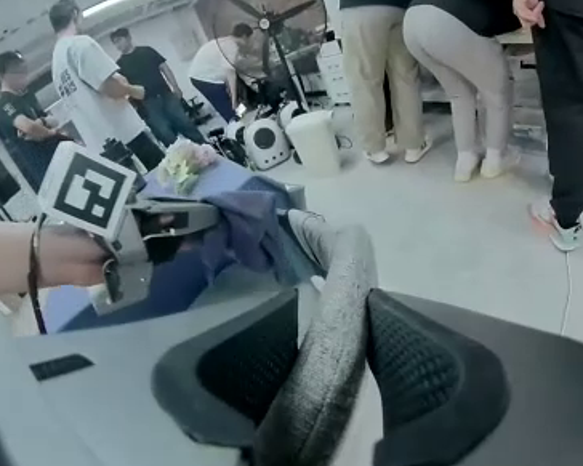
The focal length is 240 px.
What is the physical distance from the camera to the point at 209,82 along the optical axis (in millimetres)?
2279

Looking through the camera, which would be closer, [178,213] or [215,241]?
[178,213]

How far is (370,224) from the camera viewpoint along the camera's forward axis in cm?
116.7

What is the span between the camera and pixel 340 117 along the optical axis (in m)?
2.243

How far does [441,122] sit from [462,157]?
670mm

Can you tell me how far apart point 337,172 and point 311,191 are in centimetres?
22.3

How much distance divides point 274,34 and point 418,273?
1.609m

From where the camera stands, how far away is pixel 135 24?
3.399 metres

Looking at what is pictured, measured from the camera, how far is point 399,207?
3.778 feet

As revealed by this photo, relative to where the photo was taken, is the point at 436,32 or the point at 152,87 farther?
the point at 152,87

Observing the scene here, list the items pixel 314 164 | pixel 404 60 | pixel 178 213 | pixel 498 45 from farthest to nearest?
pixel 314 164
pixel 404 60
pixel 498 45
pixel 178 213

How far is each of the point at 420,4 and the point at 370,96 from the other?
58.7 centimetres

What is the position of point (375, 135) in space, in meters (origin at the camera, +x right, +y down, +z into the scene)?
(0.491, -0.567, 1.283)

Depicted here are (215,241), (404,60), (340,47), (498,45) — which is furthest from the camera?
(340,47)

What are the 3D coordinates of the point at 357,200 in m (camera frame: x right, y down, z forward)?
(0.372, -0.174, 1.322)

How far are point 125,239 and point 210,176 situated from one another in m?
0.410

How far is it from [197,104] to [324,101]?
320.6 centimetres

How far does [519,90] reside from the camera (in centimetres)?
94.7

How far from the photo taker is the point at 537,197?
0.774m

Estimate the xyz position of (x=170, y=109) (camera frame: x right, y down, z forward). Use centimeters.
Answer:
(-138.6, -128.4, 236.3)

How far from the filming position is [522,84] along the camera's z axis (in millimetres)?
908

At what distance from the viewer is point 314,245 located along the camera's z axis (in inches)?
14.37

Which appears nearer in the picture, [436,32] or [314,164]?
[436,32]
